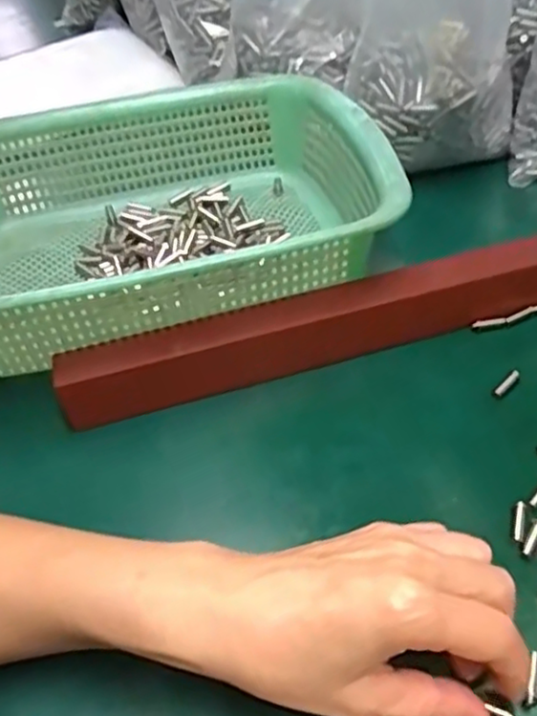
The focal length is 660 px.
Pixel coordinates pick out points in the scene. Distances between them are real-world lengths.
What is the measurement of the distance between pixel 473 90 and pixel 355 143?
0.111 metres

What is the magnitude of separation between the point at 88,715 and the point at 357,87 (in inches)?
17.48

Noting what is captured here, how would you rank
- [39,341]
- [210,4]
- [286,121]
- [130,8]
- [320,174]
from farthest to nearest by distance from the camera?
[130,8]
[210,4]
[286,121]
[320,174]
[39,341]

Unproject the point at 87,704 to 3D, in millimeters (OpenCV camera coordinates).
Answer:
(-72, 138, 267)

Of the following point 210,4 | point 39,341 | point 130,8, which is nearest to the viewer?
point 39,341

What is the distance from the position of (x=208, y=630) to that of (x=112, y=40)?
2.220 ft

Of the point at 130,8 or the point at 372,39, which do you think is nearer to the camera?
the point at 372,39

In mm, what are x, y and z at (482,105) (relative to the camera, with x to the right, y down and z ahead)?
(157, -185, 482)

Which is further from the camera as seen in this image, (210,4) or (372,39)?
(210,4)

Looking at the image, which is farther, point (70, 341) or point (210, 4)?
point (210, 4)

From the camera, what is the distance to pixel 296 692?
0.755 feet

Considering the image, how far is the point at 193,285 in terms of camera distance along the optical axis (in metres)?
0.363

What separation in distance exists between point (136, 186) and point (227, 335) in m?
0.218

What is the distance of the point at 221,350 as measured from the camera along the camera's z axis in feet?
1.201

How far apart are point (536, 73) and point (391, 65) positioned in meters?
0.114

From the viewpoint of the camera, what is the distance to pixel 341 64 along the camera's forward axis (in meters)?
0.556

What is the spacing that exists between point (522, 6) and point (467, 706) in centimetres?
51.9

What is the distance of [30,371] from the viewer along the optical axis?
0.384 m

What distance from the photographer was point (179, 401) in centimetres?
38.2

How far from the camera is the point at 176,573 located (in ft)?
0.827

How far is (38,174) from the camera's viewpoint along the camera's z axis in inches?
19.79

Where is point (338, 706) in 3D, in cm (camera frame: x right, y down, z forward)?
(2.5, 12.3, 23.3)

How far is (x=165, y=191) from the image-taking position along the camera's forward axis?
53.0 centimetres
